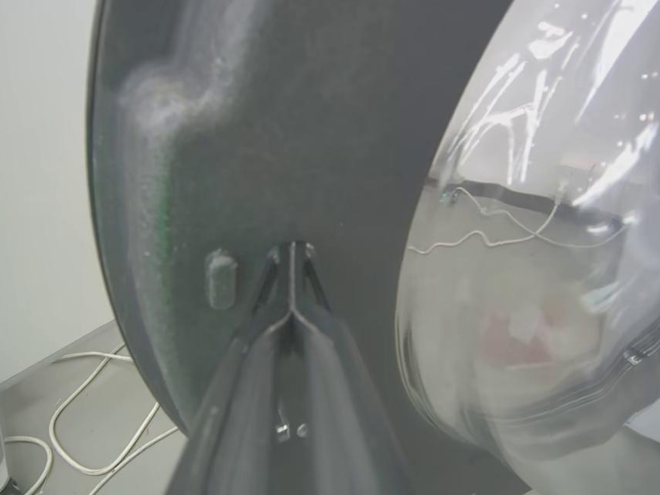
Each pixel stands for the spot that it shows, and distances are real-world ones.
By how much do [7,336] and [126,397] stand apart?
0.26m

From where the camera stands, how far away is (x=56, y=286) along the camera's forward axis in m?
0.72

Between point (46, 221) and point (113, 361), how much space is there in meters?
0.36

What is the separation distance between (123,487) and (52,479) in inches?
5.80

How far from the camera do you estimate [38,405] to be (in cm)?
75.7

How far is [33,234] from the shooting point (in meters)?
0.66

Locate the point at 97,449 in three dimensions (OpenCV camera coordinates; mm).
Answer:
(-424, 370, 665)

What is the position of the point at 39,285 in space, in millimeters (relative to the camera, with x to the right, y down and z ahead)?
(-568, 75, 694)

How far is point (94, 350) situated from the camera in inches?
34.27

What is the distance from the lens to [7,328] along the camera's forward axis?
0.68m

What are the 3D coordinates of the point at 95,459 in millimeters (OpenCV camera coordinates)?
(-418, 379, 650)

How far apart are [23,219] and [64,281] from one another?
0.15m

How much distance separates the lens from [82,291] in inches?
29.88

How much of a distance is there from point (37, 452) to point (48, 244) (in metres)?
0.39

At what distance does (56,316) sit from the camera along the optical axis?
0.74 m

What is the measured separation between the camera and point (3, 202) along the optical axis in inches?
23.66

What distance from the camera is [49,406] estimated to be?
75.4 cm
